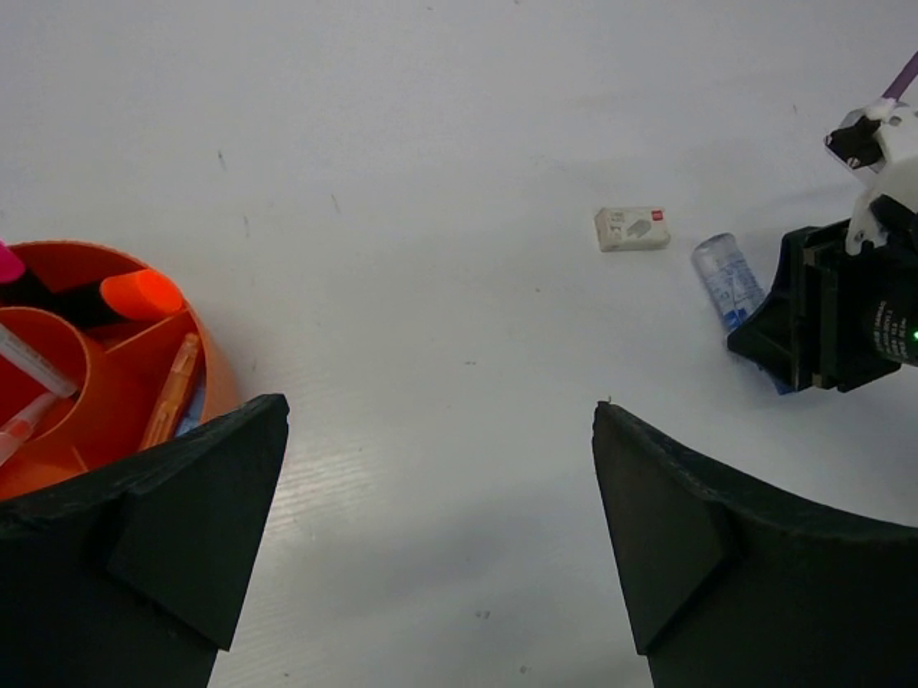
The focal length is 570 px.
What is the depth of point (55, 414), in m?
0.257
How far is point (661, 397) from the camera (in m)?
0.409
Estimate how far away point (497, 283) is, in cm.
41.2
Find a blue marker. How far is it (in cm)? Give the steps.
Location: (735, 290)
Edges: (709, 290), (750, 269)
Span in pixels = √((750 - 709)² + (290 - 269)²) = 46 px
Physical span ≈ 3.6 cm
Depth = focal length · physical span / span in pixels = 570 · 3.6 / 46 = 44.6 cm
